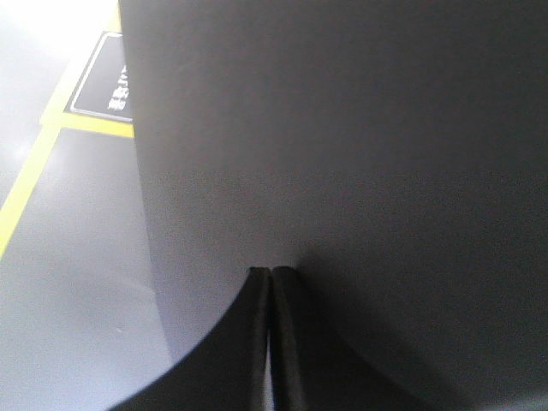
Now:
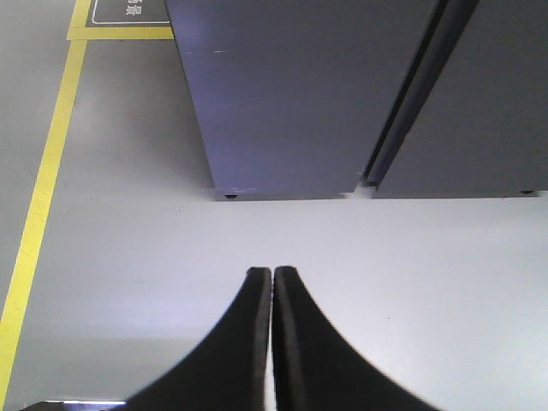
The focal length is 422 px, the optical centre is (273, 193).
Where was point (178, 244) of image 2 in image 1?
[111, 374]
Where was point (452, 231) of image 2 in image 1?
hidden
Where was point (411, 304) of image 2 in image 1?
out of view
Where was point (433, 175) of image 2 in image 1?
hidden
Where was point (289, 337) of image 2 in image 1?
on the gripper
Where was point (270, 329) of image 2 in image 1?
on the gripper
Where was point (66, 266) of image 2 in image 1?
out of view
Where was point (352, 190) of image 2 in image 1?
hidden
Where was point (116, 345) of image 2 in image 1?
out of view
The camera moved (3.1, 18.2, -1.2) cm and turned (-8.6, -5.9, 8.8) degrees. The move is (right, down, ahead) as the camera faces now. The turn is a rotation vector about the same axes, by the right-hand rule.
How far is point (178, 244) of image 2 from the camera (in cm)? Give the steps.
In image 1: (111, 374)
Lens distortion: small
Without the rotation = (111, 374) rotated by (8.6, 5.9, -8.8) degrees = (188, 316)
Disparity in y = 316 - 244 = 72 px
Pixels from centre = 316 - 193 = 123 px
Depth = (focal length * move down - pixels from centre * move ahead) / disparity = (422 * 18.2 - 123 * (-1.2)) / 72 = (7680.4 - (-147.6)) / 72 = 7828 / 72 = 108.7 cm
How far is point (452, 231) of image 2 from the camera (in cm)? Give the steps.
In image 1: hidden, so can't triangulate
Estimated depth ~ 110.7 cm
